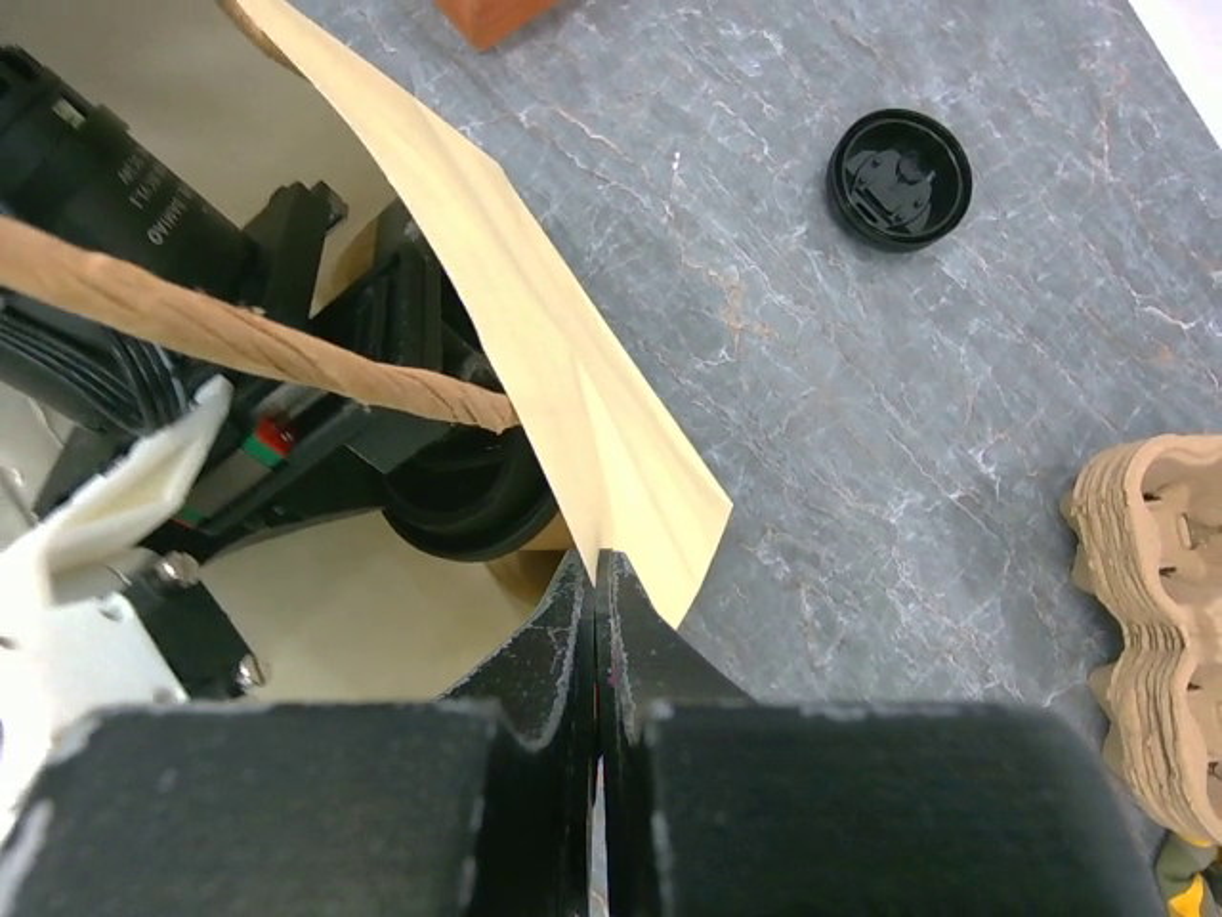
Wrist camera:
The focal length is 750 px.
Tell me the width of the black lid at [898, 170] in the real world. Reply in plain English.
9.0 centimeters
Camera-to-black lid at [898, 170] range? Reply in plain English.
It's about 48.1 centimeters away.
